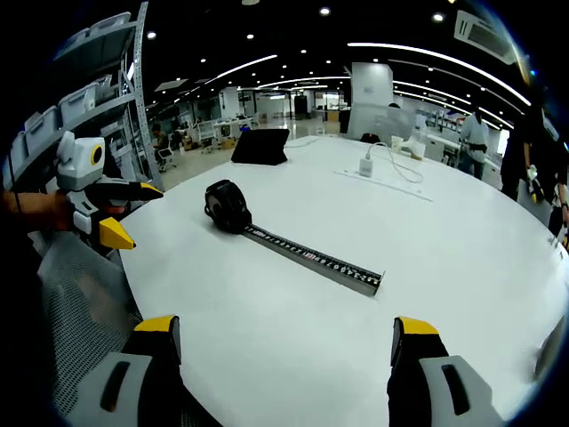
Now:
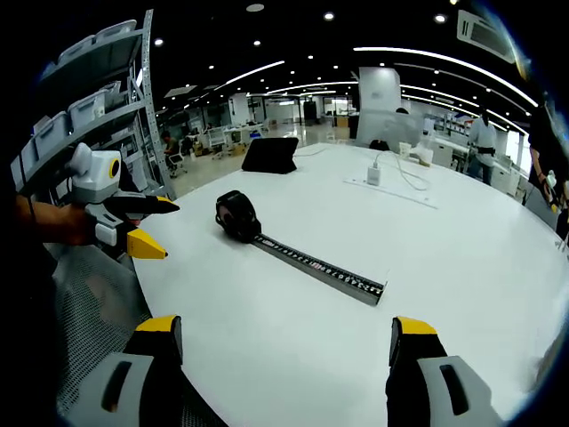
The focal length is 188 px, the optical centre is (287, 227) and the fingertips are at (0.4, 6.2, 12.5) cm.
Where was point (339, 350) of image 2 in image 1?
[337, 343]
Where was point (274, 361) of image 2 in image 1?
[270, 356]
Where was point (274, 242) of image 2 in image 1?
[265, 232]
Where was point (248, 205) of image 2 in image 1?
[238, 194]
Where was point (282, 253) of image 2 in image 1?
[274, 244]
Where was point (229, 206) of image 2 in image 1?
[219, 196]
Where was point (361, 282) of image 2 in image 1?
[357, 272]
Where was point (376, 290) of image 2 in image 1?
[374, 281]
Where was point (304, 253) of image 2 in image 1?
[297, 244]
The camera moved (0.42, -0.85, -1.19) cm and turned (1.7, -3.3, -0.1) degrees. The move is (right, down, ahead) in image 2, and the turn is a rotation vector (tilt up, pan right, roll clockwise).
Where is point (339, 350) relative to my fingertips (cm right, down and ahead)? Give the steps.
Same point in image 1: (337, 343)
Lens distortion: too large to triangulate
Estimated depth ~ 16.8 cm
Right of the camera ~ 5.6 cm
Down from the camera ~ 13.4 cm
Offset = (right, down, depth) - fingertips = (5.6, 13.4, 16.8) - (0.4, 6.2, 12.5) = (5.2, 7.2, 4.3) cm
Between the fingers? no
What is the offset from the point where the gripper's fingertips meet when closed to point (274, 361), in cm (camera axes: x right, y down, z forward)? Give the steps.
Same point in image 1: (270, 356)
Lens distortion: too large to triangulate
Estimated depth ~ 16.5 cm
Right of the camera ~ -1.4 cm
Down from the camera ~ 14.4 cm
Offset = (right, down, depth) - fingertips = (-1.4, 14.4, 16.5) - (0.4, 6.2, 12.5) = (-1.8, 8.2, 4.0) cm
Between the fingers? no
